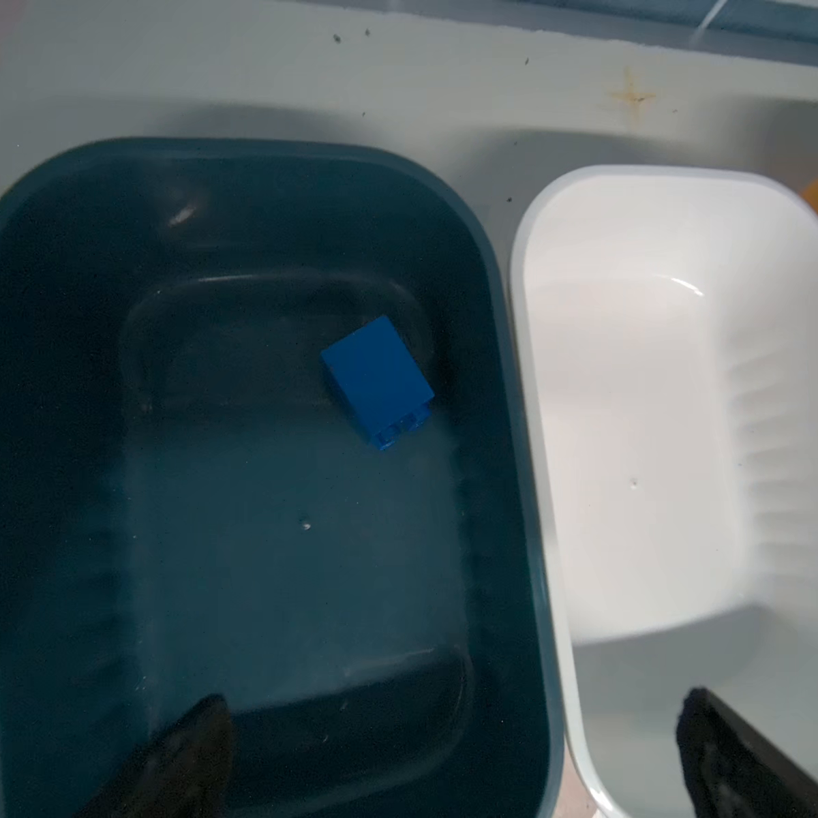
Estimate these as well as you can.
Input: Which of the white tub located at 722,540 and the small blue block located at 372,367 is the more distant one from the gripper's fingertips?
Output: the white tub
Input: one word, left or right: which side of the white tub located at 722,540 is the dark teal tub located at 204,547 on in the picture?
Output: left
Input: Considering only the image's vertical axis, to reach the dark teal tub located at 204,547, which way does the small blue block located at 372,367 need to move?
Output: down
